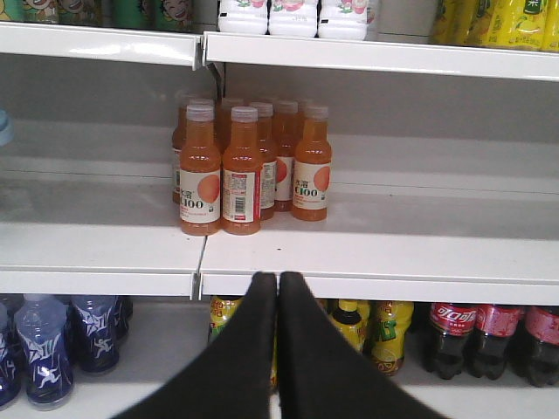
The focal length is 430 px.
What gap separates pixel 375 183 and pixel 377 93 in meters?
0.185

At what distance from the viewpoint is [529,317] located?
2.638ft

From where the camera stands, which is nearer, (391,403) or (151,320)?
(391,403)

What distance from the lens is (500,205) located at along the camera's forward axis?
0.889 meters

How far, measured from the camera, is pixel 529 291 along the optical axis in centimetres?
60.9

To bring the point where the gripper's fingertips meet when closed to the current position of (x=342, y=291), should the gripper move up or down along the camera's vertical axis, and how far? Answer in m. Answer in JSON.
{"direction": "down", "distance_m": 0.101}

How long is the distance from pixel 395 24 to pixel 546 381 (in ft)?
2.384

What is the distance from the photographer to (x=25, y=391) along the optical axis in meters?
0.730

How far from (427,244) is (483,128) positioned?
333mm

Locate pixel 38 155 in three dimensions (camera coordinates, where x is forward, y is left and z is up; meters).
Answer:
(0.852, 0.465, 0.080)

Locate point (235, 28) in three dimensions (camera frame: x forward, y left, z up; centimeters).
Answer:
(54.6, 5.2, 21.2)

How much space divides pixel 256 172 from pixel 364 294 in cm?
23.7

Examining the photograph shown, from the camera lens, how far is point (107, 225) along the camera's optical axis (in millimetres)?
689

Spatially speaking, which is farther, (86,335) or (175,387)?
(86,335)

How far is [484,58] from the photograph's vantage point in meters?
0.487

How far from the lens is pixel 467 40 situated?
668 mm

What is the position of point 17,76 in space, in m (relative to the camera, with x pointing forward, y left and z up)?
(0.803, 0.479, 0.222)

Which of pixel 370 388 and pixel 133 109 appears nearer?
pixel 370 388

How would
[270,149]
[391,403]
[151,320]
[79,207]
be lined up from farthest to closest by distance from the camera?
[151,320] > [79,207] > [270,149] > [391,403]

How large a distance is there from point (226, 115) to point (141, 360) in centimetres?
49.9

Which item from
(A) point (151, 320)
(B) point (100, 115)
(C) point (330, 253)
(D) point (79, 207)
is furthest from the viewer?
(A) point (151, 320)

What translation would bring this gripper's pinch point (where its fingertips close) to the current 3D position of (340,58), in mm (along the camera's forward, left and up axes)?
(359, -70, 183)

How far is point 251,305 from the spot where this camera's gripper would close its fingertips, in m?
0.026

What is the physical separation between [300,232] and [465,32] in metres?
0.409

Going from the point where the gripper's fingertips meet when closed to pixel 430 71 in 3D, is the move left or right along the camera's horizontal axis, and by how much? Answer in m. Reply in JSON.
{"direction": "right", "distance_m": 0.171}

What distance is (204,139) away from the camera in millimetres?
634

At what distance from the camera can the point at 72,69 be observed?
2.640 ft
